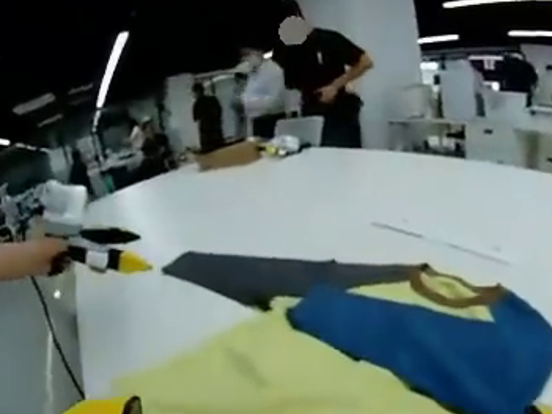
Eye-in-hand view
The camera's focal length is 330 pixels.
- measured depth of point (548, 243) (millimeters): 423
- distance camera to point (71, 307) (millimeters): 547
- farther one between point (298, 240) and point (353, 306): point (298, 240)
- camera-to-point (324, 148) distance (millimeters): 1602
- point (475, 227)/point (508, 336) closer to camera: point (508, 336)
